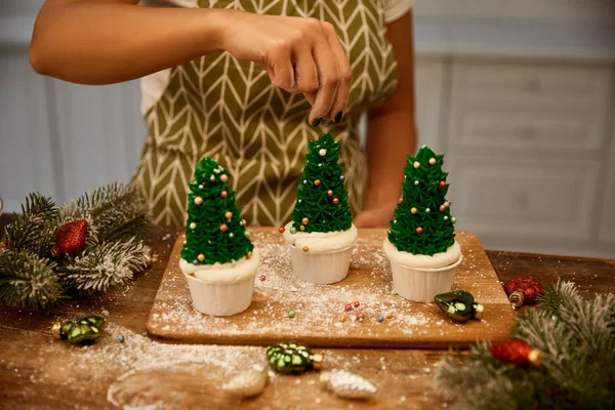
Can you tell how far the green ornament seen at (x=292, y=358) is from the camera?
roughly 74.4 cm
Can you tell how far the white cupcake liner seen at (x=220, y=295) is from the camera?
roughly 81.3 cm
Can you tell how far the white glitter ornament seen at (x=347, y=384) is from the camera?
roughly 71.5 cm
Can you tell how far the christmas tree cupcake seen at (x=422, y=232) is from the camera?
roughly 83.8 cm
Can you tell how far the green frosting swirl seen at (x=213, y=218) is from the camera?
roughly 80.1 cm
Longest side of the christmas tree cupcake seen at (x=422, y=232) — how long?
roughly 13.7 cm
